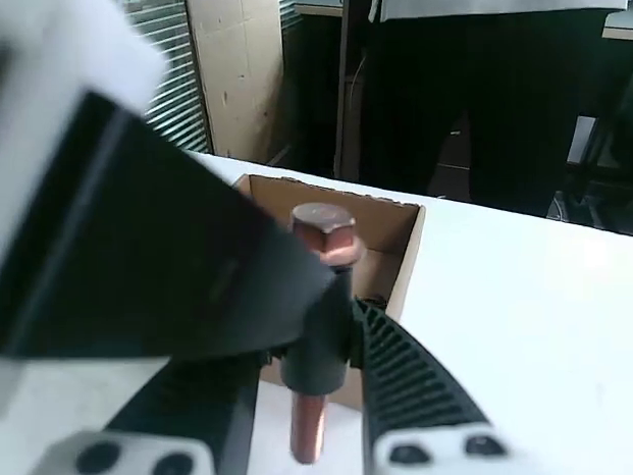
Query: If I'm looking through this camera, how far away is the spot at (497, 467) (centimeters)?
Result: 7.0 cm.
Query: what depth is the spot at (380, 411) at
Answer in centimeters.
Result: 8.7 cm.
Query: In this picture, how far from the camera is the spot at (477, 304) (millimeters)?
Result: 343 mm.
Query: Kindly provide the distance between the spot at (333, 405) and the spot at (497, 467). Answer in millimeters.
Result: 217 mm.
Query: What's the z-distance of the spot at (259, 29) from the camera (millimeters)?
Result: 1365 mm.
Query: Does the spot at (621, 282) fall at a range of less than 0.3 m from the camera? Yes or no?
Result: No.
